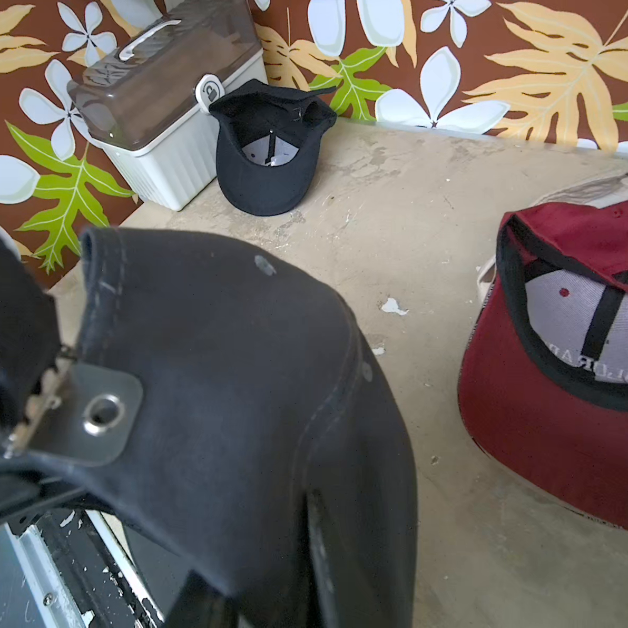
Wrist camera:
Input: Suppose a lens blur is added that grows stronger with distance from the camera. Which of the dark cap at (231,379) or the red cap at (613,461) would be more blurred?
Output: The red cap
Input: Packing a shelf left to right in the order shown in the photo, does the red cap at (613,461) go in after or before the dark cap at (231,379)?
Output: After
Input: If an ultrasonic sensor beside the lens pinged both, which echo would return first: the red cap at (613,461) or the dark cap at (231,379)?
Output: The dark cap
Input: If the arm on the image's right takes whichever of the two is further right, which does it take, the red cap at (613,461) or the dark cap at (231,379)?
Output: The red cap
